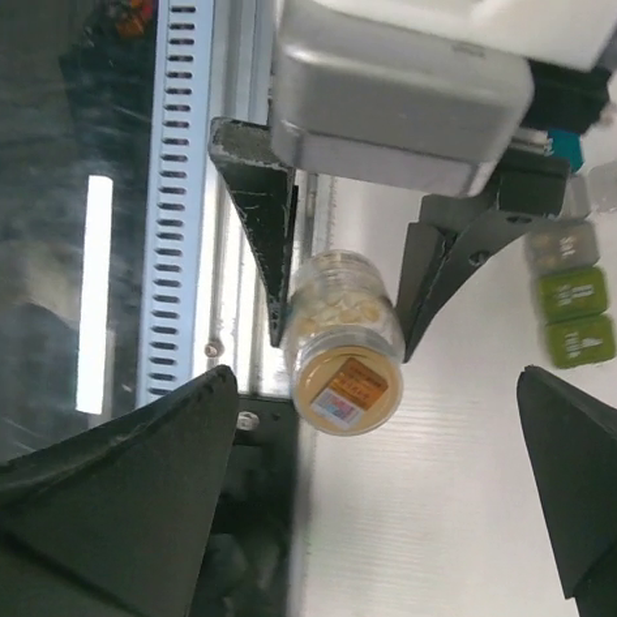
Determine whether the containers @ (574, 295) is within 0.3 m of the end-effector fingertips.
yes
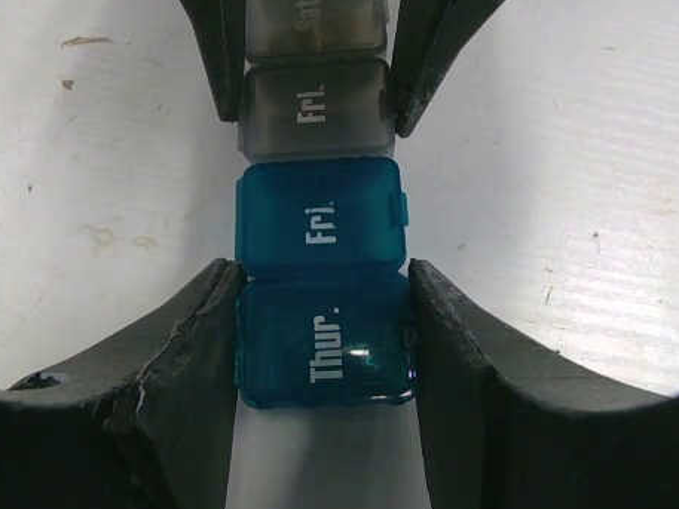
Determine whether the containers @ (320, 110) is within 0.069 m of the end-effector fingertips.
yes
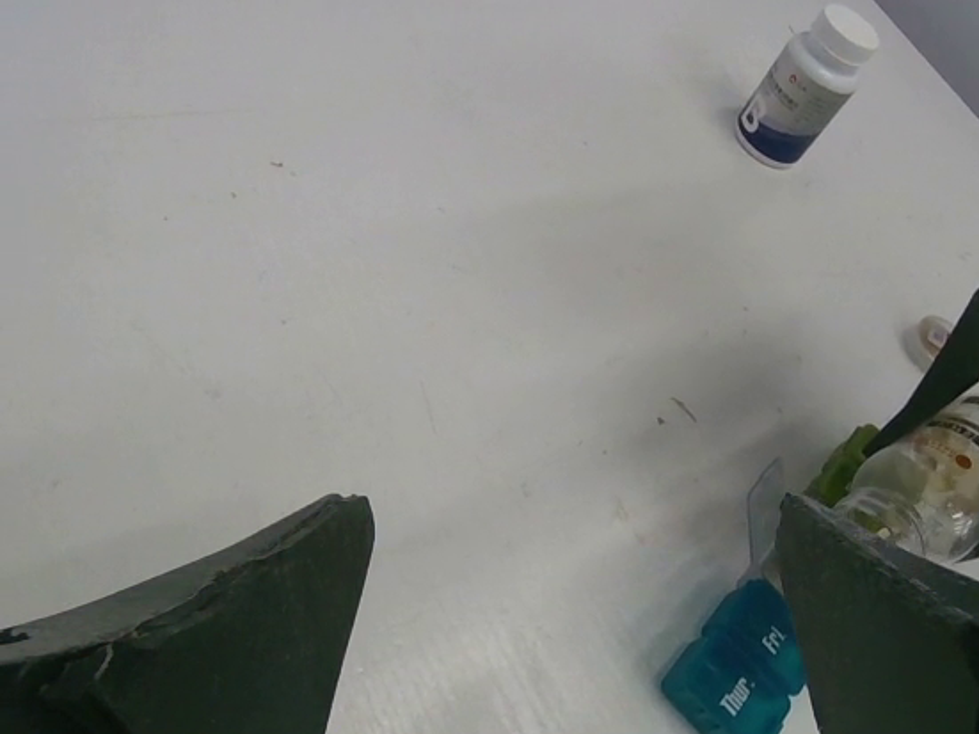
Determine whether the strip @ (738, 669) is within 0.2 m of the end-effector fingertips.
yes
